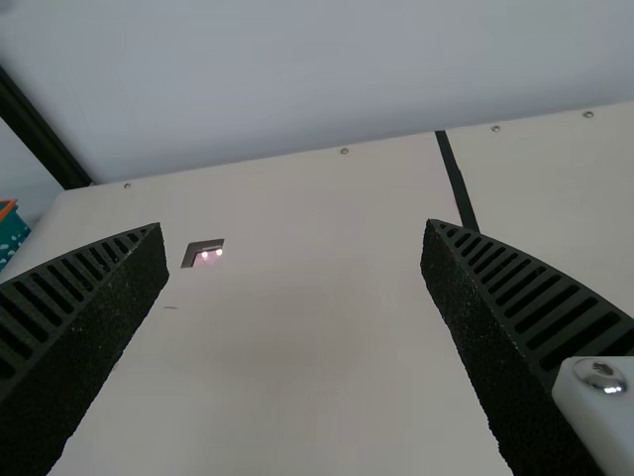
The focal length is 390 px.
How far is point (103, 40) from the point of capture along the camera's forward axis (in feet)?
2.108

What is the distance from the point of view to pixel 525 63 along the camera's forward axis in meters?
0.643

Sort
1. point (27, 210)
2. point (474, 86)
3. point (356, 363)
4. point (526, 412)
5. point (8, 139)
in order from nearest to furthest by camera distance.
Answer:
point (526, 412), point (356, 363), point (474, 86), point (8, 139), point (27, 210)

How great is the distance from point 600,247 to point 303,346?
1.218 feet

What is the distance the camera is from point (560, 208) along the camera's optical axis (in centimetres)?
50.7

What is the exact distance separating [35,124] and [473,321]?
0.890 meters

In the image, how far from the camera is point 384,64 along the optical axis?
2.147 ft

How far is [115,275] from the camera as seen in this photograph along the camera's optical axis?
9.2 centimetres

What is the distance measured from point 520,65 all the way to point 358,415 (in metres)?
0.609

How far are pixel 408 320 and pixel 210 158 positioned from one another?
1.794 ft

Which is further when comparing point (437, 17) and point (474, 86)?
point (474, 86)

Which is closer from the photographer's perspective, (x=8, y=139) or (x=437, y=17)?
(x=437, y=17)

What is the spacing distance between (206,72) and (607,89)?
2.275 ft

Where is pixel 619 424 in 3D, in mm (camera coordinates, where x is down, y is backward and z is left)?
(26, -53, -42)

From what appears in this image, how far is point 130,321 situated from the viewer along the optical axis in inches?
3.94

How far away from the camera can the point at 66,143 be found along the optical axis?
79.3 centimetres

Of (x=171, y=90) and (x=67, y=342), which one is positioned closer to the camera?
(x=67, y=342)

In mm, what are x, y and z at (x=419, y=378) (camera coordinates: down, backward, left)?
(146, -401, -105)

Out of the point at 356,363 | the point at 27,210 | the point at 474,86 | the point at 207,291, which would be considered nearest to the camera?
the point at 356,363

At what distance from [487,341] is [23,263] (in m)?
0.827

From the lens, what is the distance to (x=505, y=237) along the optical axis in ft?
1.623

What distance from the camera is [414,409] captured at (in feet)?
1.255

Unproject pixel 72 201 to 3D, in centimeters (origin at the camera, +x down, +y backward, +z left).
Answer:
(-7.3, -78.6, 49.9)
